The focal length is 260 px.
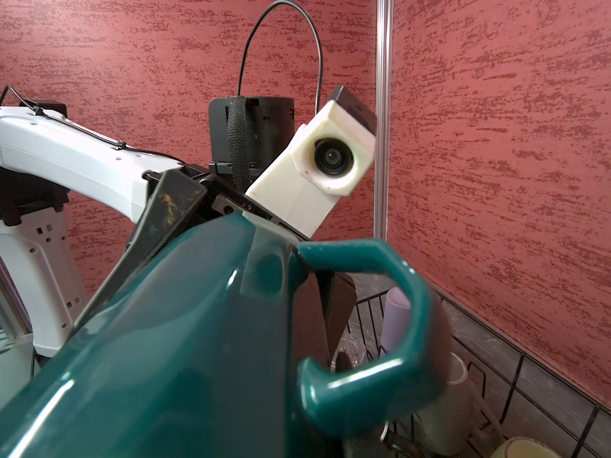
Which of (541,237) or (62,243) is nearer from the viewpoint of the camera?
(62,243)

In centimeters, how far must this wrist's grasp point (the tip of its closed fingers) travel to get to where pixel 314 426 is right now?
4.0

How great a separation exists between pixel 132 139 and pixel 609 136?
882 mm

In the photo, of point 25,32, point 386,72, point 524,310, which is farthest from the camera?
point 386,72

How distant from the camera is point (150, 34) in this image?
57.5cm

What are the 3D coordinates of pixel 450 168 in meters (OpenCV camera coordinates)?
(0.351, -0.136, 0.595)

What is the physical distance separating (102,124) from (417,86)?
0.760 metres

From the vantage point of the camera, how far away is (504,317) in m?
0.535

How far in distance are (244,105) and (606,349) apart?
2.009ft

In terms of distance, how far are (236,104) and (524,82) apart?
0.495m

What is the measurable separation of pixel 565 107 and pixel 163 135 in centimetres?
79.3

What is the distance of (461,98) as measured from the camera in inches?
20.95

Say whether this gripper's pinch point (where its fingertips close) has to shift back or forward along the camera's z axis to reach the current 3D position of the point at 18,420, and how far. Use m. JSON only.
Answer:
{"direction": "back", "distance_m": 0.049}

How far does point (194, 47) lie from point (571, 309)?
90.1 cm

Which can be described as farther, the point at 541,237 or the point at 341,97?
the point at 541,237

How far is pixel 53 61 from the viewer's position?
0.546 m

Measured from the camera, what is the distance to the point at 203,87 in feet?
2.082

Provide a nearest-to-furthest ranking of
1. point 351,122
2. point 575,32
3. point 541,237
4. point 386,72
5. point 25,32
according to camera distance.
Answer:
point 351,122 < point 575,32 < point 541,237 < point 25,32 < point 386,72

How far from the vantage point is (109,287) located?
9.4 cm

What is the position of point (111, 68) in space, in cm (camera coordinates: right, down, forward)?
(-41.8, -32.4, 57.5)

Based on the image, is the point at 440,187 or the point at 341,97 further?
the point at 440,187

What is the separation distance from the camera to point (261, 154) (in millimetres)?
210

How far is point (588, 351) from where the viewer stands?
402mm

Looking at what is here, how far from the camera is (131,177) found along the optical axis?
0.240 m

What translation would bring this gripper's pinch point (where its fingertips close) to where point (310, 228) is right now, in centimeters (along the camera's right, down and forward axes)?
(-0.3, -4.9, 6.9)

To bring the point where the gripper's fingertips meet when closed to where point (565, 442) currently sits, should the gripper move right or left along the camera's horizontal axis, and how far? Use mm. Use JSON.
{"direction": "right", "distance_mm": 360}

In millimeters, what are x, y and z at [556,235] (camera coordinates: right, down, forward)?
(428, 11, 411)
